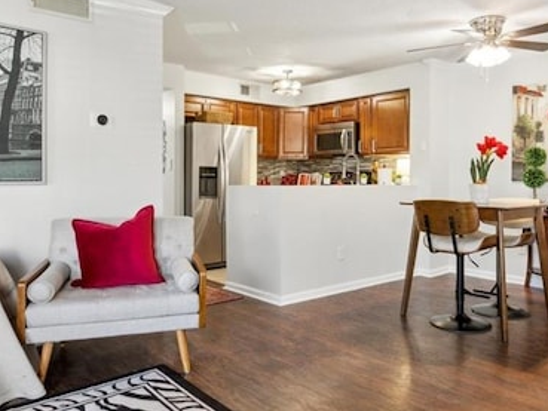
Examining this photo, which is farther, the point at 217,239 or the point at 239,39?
the point at 217,239

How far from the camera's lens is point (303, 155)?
22.0ft

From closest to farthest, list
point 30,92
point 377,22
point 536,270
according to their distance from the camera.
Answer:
point 30,92, point 377,22, point 536,270

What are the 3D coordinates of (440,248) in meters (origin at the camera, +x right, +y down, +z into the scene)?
(1.25, 0.32, 3.53)

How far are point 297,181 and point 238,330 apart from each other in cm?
243

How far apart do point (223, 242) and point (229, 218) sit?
43.6 inches

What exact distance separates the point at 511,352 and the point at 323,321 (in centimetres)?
136

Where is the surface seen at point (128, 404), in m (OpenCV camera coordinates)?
(-0.70, 0.96, 2.44)

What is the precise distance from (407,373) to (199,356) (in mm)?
1258

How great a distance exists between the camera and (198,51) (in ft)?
16.0

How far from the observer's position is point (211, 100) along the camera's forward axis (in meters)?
6.02

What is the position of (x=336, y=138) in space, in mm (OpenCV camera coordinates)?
(822, -878, 6167)

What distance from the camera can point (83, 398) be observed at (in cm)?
252

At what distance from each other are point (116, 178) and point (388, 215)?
2.85 meters

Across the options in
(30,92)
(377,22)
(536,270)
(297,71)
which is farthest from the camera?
(297,71)

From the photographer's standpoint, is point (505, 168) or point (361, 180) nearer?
point (505, 168)

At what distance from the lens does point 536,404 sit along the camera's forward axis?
7.63 feet

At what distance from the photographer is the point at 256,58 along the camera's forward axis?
517 centimetres

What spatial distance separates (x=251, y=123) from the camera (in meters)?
6.44

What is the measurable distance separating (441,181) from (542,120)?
1197mm

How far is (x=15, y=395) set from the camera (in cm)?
249

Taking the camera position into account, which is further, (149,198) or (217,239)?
(217,239)

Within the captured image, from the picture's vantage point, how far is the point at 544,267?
12.0 ft
